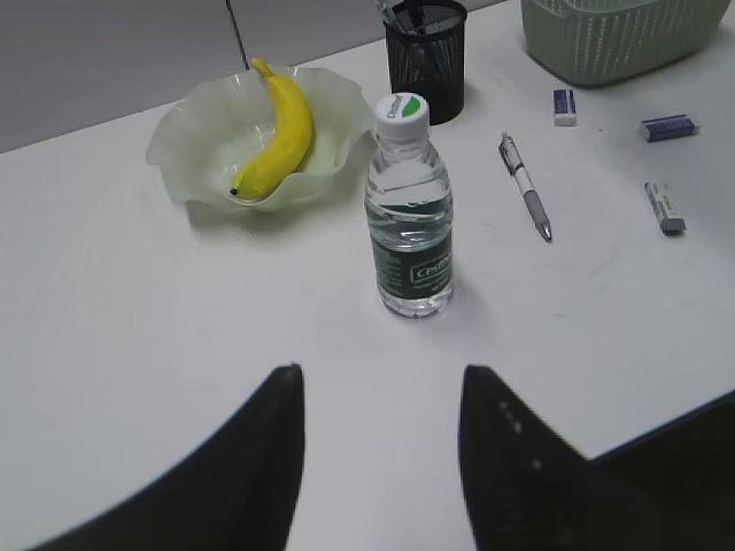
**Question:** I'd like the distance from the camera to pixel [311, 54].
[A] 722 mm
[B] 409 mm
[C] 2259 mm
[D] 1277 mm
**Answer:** A

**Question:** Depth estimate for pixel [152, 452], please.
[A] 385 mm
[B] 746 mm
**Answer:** A

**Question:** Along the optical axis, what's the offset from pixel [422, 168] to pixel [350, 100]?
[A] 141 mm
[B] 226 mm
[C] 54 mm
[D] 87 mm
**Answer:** B

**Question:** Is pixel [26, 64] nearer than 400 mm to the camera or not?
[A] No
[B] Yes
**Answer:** A

